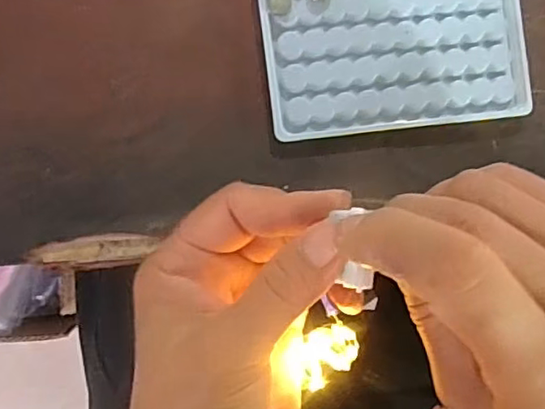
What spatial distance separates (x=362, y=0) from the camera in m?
0.300

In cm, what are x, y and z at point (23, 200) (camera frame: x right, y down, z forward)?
(-11.3, -0.1, 28.9)

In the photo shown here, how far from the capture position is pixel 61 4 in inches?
11.84

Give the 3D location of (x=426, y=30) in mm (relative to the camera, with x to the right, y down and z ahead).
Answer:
(79, -86, 301)

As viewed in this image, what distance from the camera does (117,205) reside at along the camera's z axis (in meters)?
0.296

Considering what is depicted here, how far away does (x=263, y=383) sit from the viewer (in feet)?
0.661

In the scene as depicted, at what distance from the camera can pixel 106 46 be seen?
0.299 m

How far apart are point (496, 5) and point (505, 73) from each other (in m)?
0.035

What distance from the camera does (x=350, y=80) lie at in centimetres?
29.8

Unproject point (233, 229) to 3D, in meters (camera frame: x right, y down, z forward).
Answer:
(-0.013, 0.010, 0.222)

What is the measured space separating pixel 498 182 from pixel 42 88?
0.703 feet

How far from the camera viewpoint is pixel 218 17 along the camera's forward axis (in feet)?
0.982

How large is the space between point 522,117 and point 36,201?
0.240m

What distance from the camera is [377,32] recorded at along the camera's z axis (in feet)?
0.981

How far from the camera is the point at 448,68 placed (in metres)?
0.299

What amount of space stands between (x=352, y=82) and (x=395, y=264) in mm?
164

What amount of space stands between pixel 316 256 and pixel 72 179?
148 mm

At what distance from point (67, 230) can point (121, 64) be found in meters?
0.083
